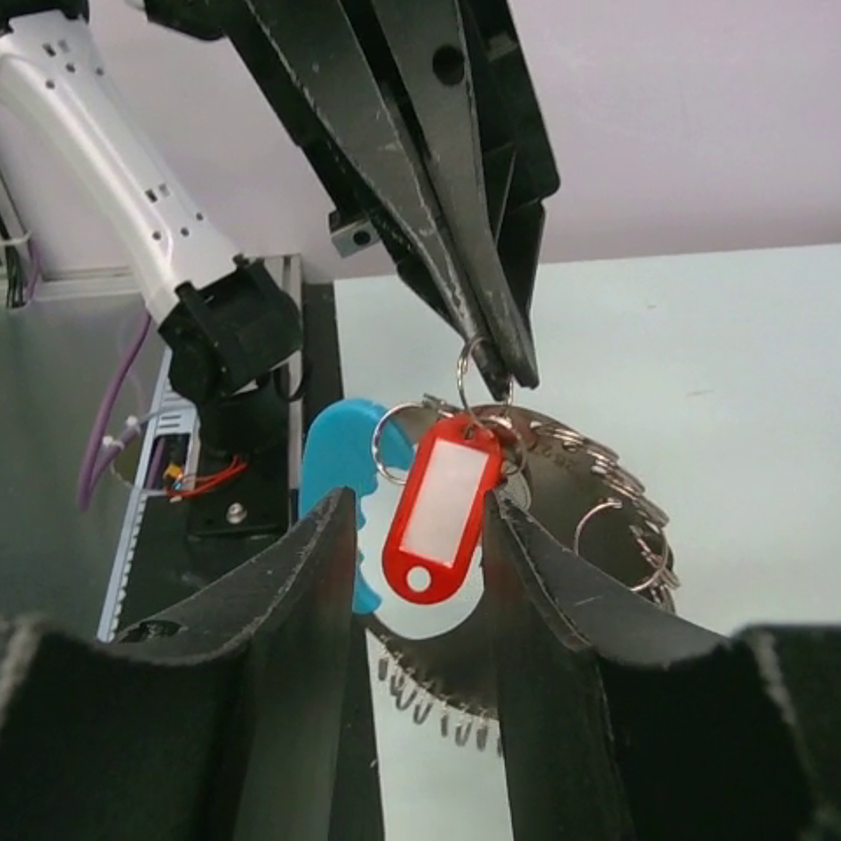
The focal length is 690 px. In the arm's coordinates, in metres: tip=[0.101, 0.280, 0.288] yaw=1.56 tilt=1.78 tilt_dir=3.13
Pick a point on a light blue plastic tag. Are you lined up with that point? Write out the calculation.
Light blue plastic tag: at (339, 438)
Going straight down, the gripper lands at: (418, 552)
Offset right in the image ≈ -0.025 m
Offset up in the image ≈ 0.055 m
Image right, in the arm's axes = (cos(yaw), sin(yaw)) = (cos(1.56), sin(1.56)) = (0.011, 1.000)
Image up, in the arm's axes = (-sin(yaw), cos(yaw)) = (-1.000, 0.011)
Move = offset right × image right + offset up × image up = -0.025 × (0.011, 1.000) + 0.055 × (-1.000, 0.011) = (-0.055, -0.024) m
New position = tip + move = (0.101, 0.280) + (-0.055, -0.024) = (0.046, 0.256) m
Length of the move = √((-0.055)² + (-0.024)²) = 0.060 m
Lined up (within 0.02 m)? 0.060 ≥ 0.02, so no
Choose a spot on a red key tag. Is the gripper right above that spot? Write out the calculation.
Red key tag: at (456, 468)
Going straight down, the gripper lands at: (418, 552)
Offset right in the image ≈ 0.009 m
Offset up in the image ≈ 0.016 m
Image right, in the arm's axes = (cos(yaw), sin(yaw)) = (cos(1.56), sin(1.56)) = (0.011, 1.000)
Image up, in the arm's axes = (-sin(yaw), cos(yaw)) = (-1.000, 0.011)
Move = offset right × image right + offset up × image up = 0.009 × (0.011, 1.000) + 0.016 × (-1.000, 0.011) = (-0.016, 0.009) m
New position = tip + move = (0.101, 0.280) + (-0.016, 0.009) = (0.085, 0.289) m
Length of the move = √((-0.016)² + 0.009²) = 0.018 m
Lined up (within 0.02 m)? 0.018 < 0.02, so yes
